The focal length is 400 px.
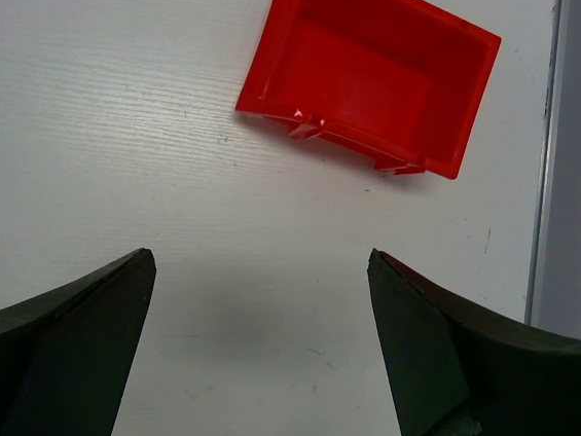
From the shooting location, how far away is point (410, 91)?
0.388 meters

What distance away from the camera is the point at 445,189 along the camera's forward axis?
1.327ft

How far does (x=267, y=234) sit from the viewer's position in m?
0.369

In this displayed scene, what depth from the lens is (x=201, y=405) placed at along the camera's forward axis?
36.6 cm

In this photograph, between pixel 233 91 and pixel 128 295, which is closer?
pixel 128 295

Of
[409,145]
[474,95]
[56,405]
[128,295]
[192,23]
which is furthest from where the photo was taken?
[409,145]

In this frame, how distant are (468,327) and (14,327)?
0.290 ft

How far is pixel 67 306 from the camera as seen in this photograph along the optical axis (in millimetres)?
89

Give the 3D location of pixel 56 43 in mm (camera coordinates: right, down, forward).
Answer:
(-192, -143, 319)

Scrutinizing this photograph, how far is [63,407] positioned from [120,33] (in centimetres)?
32.6

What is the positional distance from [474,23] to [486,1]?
25 millimetres

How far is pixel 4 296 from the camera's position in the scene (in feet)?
1.064

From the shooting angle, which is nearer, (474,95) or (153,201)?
(474,95)

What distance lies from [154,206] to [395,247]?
0.752 feet

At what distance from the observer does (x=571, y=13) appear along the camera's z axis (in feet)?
1.424

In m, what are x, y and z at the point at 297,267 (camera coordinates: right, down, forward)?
(0.006, 0.046, 0.377)

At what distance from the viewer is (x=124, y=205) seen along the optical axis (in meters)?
0.340

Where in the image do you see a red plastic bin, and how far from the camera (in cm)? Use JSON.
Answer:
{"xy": [370, 75], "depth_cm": 37.8}
